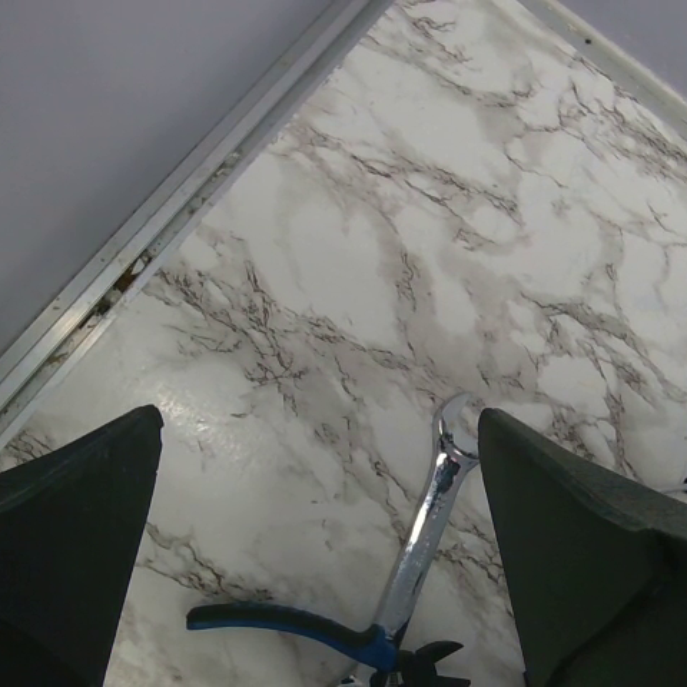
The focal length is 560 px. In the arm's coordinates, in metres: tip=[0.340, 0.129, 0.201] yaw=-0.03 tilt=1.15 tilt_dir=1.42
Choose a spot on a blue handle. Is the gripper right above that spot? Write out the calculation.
Blue handle: at (369, 647)
Spot straight below the gripper: (248, 464)
Gap right in the picture ≈ 0.069 m
Gap up in the picture ≈ -0.098 m
Picture right, in the arm's axes = (cos(yaw), sin(yaw)) = (cos(-0.03), sin(-0.03)) = (1.000, -0.030)
Picture up, in the arm's axes = (-sin(yaw), cos(yaw)) = (0.030, 1.000)
Move = gap right * picture right + gap up * picture up = 0.069 * (1.000, -0.030) + (-0.098) * (0.030, 1.000) = (0.066, -0.100) m
Target = tip + move = (0.340, 0.129) + (0.066, -0.100) = (0.406, 0.029) m
Length of the move = sqrt(0.066^2 + (-0.100)^2) = 0.120 m
Lined up (within 0.02 m)? 0.120 >= 0.02, so no
